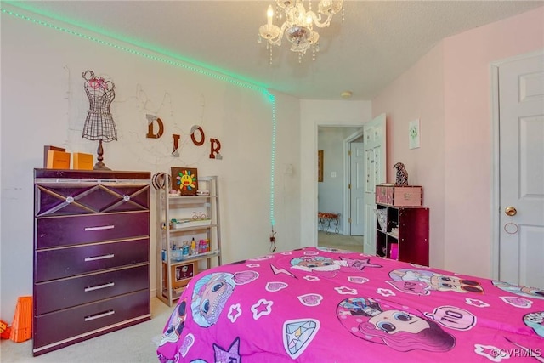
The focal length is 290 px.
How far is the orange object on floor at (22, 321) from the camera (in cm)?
199.3
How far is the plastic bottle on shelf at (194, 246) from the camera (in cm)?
290.4
